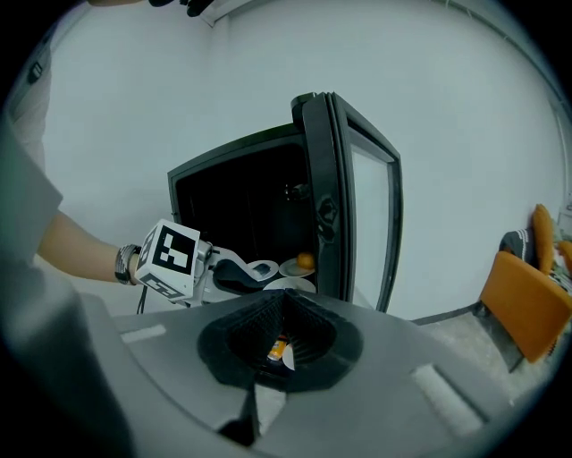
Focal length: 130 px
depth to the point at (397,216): 34.8 centimeters
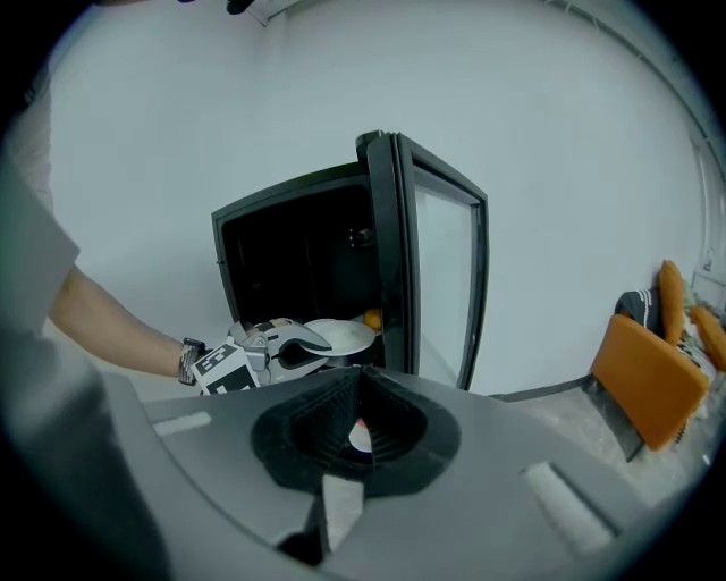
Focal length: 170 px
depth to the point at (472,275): 41.7 centimeters
